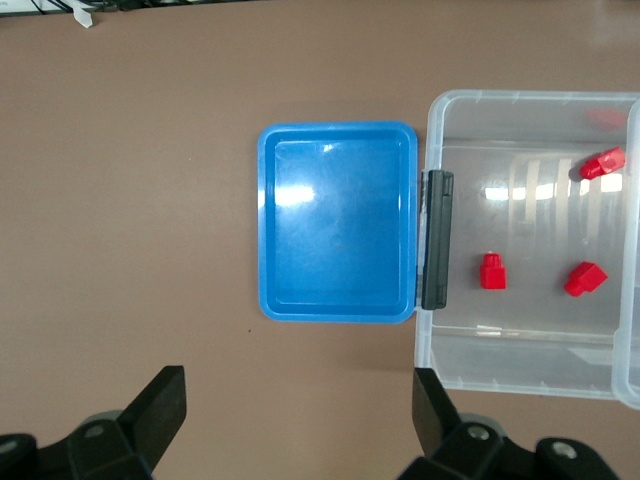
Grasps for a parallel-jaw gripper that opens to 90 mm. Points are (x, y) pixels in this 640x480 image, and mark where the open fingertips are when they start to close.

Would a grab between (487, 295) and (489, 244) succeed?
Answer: No

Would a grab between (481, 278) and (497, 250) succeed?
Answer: No

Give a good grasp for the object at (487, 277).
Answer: [[468, 259], [513, 276]]

